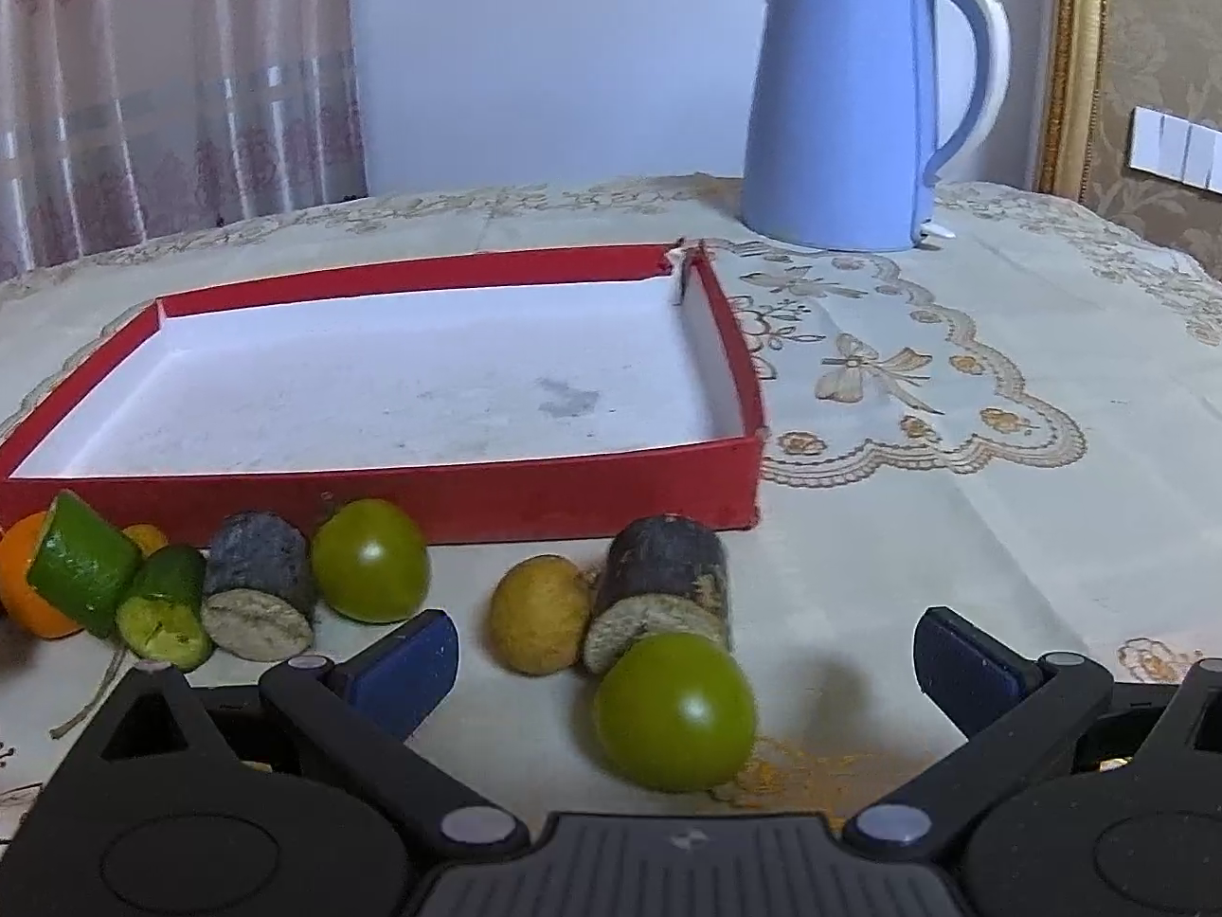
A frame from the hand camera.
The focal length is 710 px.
(1) Out of the red box and the yellow fruit at (538, 613), which is closer in?
Solution: the yellow fruit
(2) Edge to edge, how wide is the green tomato at (674, 711)?
Solution: 0.035m
(3) From this vantage point, how far off is the green tomato at (674, 711)?
Solution: 0.138m
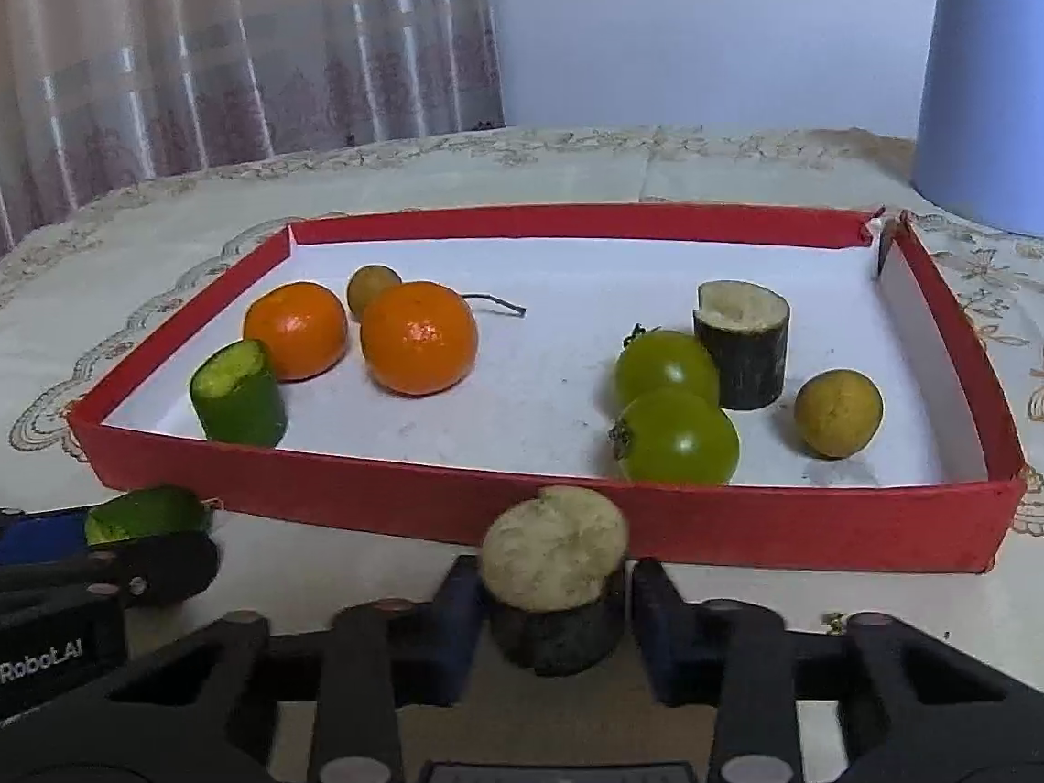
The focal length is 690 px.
(4) Out of the red tray and the green tomato at (672, 438), which is closer in?
Solution: the red tray
(5) Edge to edge, how wide is the orange at (418, 331)?
Solution: 0.044m
(6) From this vantage point, how far off is the orange at (418, 331)?
Solution: 0.242m
